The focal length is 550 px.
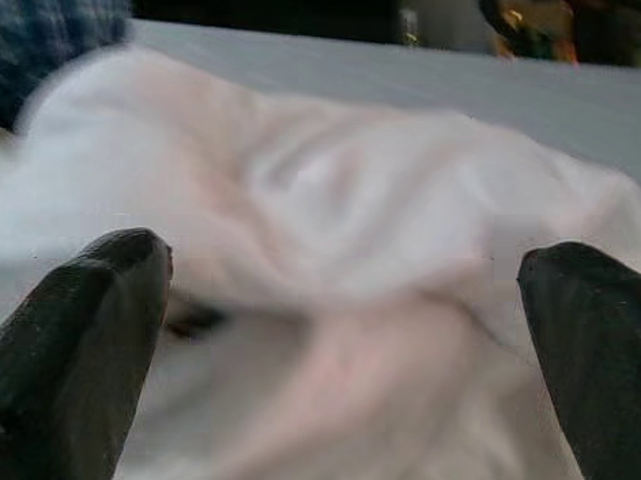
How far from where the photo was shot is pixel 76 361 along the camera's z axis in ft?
0.214

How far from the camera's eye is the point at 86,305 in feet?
0.233

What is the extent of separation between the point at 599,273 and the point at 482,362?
78 millimetres

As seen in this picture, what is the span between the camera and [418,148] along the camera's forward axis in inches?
7.24

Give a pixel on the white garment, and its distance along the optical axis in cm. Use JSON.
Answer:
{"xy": [327, 222], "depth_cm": 15.7}

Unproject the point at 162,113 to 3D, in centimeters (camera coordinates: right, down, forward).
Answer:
(-5.2, -4.1, 18.0)

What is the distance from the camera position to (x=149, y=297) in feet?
0.309

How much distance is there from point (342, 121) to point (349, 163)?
0.104 feet

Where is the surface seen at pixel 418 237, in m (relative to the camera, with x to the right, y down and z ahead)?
(0.026, -0.001, 0.148)

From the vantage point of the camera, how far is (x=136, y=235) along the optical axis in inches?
3.88

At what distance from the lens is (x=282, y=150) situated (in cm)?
19.7

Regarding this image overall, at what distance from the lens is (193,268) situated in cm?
12.6

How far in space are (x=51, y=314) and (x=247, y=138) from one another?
138mm

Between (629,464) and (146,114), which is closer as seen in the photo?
(629,464)

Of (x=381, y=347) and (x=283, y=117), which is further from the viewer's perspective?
(x=283, y=117)

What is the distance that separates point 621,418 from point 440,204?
8.8 centimetres

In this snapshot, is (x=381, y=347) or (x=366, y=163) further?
(x=366, y=163)

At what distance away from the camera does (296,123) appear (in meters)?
0.212
